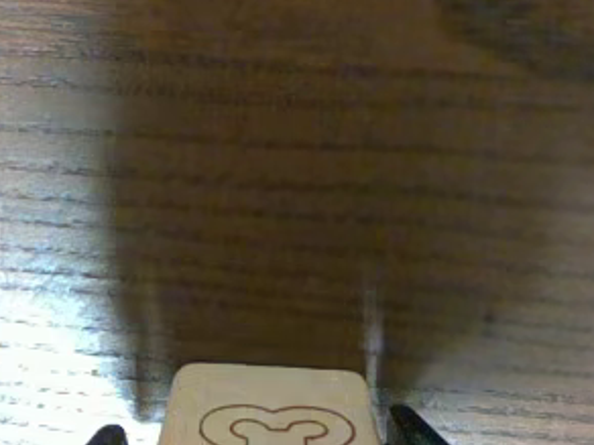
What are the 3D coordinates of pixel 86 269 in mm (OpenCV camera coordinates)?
(-31, 7, 96)

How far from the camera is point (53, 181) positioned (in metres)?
0.09

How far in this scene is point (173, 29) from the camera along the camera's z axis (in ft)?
0.28

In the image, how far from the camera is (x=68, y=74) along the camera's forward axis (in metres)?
0.09

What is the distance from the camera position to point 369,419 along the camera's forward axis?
0.09 metres

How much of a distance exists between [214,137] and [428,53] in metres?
0.03

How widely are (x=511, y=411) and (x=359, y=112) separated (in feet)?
0.17

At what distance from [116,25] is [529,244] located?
0.07m

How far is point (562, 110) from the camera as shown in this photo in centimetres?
9.1

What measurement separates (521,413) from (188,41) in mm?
75

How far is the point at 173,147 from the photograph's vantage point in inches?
3.58

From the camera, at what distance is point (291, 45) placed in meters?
0.09

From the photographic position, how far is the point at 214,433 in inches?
3.21

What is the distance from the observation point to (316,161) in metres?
0.09

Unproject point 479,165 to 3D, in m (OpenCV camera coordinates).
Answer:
(0.025, -0.008, 0.093)

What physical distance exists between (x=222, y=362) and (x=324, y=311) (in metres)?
0.02

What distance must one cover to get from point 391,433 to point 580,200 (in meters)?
0.04

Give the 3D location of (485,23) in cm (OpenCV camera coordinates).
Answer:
(2.4, -2.6, 8.8)
